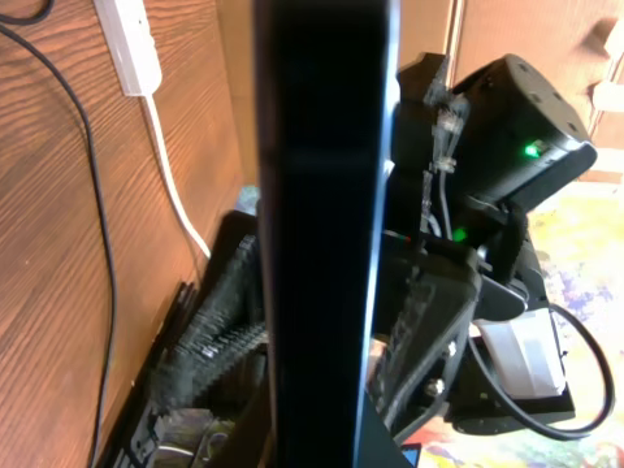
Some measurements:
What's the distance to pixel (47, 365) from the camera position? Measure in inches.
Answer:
approx. 14.0 inches
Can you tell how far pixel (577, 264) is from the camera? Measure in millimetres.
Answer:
approx. 1058 millimetres
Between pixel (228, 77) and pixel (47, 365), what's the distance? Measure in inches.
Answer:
approx. 25.3 inches
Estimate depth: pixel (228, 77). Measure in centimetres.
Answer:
approx. 83.7 centimetres
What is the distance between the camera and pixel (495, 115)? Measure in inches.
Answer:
approx. 7.7 inches
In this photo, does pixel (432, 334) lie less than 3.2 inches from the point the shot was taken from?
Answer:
no
